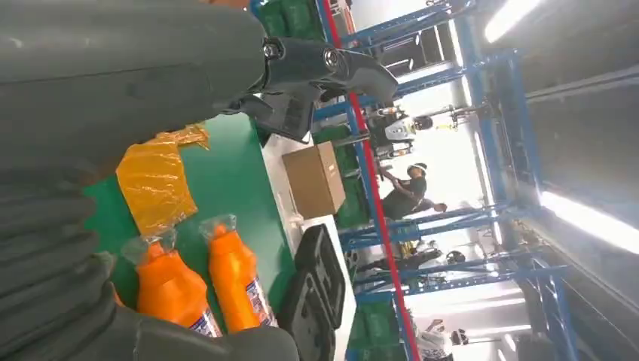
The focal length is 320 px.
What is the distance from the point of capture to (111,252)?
372mm

